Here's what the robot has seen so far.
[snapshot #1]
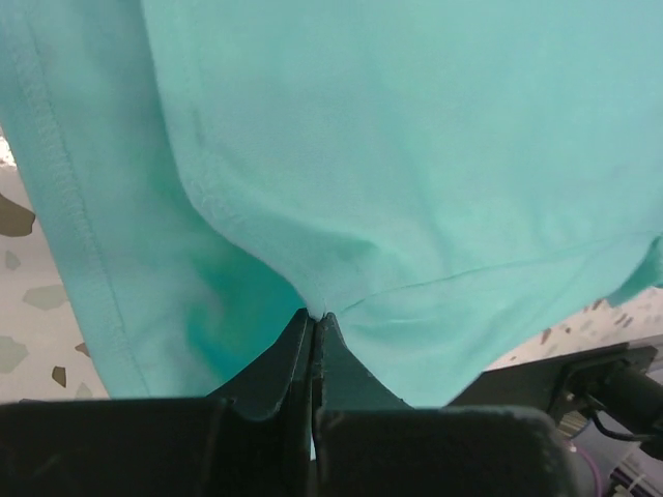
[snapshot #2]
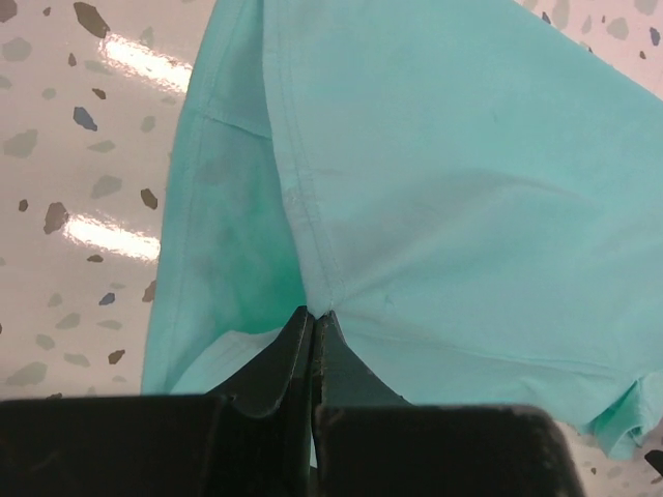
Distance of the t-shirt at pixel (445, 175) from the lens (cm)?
29.2
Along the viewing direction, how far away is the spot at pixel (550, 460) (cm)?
3.1
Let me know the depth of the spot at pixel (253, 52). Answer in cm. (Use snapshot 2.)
24.9
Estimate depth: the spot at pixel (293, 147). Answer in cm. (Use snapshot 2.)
26.0
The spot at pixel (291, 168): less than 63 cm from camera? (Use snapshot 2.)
Yep
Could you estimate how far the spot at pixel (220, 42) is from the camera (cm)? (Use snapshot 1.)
15.2
